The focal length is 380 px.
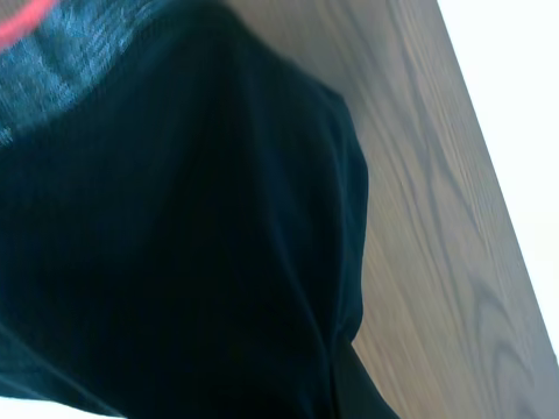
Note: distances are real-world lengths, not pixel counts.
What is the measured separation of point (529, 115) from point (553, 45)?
0.076m

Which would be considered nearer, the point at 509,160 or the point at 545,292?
the point at 509,160

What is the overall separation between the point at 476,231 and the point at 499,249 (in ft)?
0.171

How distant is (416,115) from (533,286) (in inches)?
12.31

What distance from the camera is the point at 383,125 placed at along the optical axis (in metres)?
0.394

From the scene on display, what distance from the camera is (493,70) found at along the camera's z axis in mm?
415

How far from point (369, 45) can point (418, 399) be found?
1.286ft

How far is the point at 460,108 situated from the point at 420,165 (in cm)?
9.8

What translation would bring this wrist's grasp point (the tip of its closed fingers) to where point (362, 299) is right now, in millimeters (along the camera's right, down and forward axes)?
(82, 58, 288)

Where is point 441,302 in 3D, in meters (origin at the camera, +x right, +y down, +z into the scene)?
(0.191, 0.109, 0.435)

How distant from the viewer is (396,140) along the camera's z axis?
15.82 inches

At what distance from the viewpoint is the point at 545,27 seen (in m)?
0.355

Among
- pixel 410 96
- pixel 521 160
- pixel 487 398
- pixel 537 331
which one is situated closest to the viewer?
pixel 410 96

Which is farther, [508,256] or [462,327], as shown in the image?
[508,256]

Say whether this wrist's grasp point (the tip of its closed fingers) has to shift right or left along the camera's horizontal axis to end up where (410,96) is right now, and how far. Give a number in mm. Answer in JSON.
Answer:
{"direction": "right", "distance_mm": 141}

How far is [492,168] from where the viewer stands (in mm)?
471

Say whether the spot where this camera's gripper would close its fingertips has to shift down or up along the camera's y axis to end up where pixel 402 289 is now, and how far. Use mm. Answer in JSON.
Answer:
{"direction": "down", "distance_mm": 53}

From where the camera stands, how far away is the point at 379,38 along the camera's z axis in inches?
15.38

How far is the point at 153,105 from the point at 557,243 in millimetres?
487

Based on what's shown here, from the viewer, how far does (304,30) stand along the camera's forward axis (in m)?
0.353

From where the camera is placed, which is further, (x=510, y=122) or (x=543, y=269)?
(x=543, y=269)

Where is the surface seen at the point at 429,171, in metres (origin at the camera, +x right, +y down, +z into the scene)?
(0.170, -0.043, 0.423)

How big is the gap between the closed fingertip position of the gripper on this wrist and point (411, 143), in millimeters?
363

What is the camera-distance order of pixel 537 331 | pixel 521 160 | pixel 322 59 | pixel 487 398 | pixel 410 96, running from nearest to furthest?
pixel 322 59
pixel 410 96
pixel 521 160
pixel 487 398
pixel 537 331

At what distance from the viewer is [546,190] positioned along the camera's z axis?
432 millimetres

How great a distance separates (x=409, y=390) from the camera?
0.413 metres

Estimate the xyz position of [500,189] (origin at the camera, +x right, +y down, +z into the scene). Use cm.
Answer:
(28.8, -2.7, 47.8)
